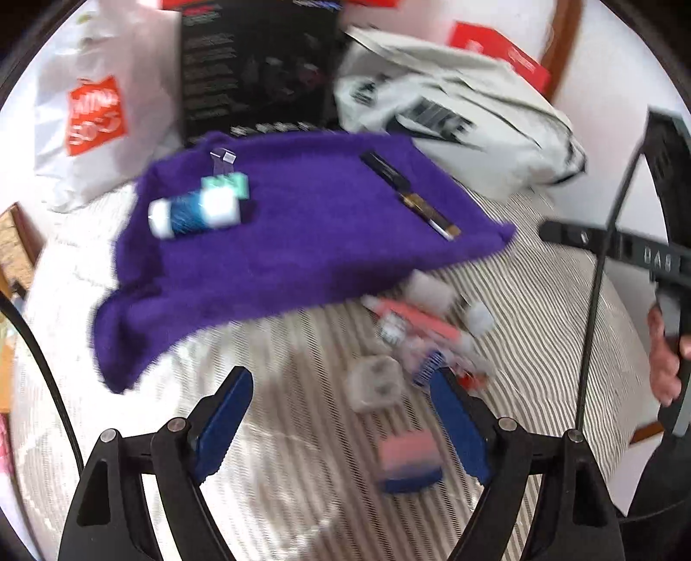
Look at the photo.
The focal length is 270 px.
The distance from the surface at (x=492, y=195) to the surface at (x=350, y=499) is 40.9 centimeters.
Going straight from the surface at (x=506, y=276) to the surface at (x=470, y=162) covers 17.5 centimeters.
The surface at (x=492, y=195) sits 33.1 centimeters from the camera.
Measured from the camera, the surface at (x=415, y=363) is 15.8 centimeters away.
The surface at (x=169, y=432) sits 6.2 centimeters from the camera.
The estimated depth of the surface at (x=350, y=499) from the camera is 12.4 centimeters.
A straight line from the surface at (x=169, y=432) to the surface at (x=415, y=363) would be 13.8 centimeters long.
